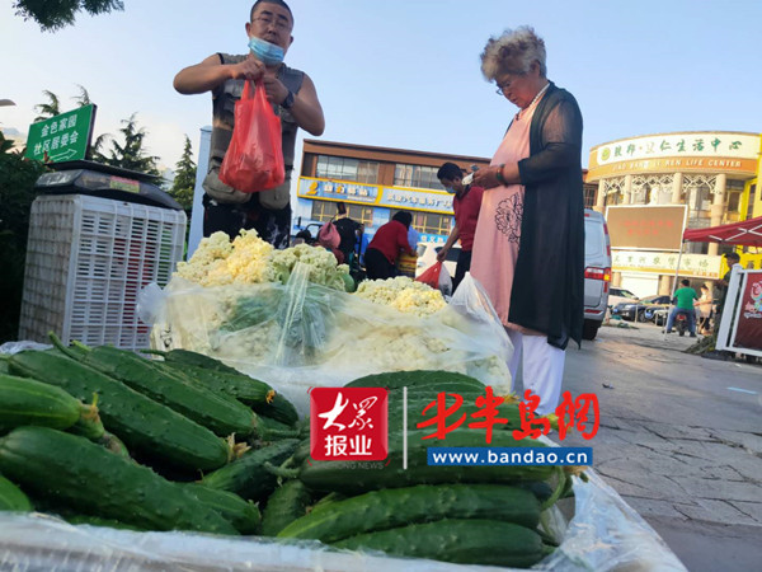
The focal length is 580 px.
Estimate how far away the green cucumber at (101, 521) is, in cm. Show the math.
Opposite edges: (65, 520), (139, 528)
True size ~ 12.8 cm
Apparent size = sqrt((139 - 65)**2 + (528 - 520)**2) = 74 px
Depth = focal length * true size / apparent size = 580 * 12.8 / 74 = 100.3 cm
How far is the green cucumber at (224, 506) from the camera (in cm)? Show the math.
Opposite edges: (190, 483), (256, 533)
True size ~ 16.1 cm
Apparent size = sqrt((256 - 190)**2 + (533 - 483)**2) = 83 px
Depth = focal length * true size / apparent size = 580 * 16.1 / 83 = 112.5 cm
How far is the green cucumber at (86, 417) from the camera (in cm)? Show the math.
Opposite edges: (93, 393), (93, 441)
True size ~ 9.4 cm
Apparent size = 441 - 393 = 48 px
Depth = focal length * true size / apparent size = 580 * 9.4 / 48 = 113.6 cm
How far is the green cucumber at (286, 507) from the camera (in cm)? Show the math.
Opposite edges: (260, 529), (309, 490)
True size ~ 13.0 cm
Apparent size = sqrt((309 - 260)**2 + (529 - 490)**2) = 63 px
Depth = focal length * true size / apparent size = 580 * 13.0 / 63 = 119.7 cm
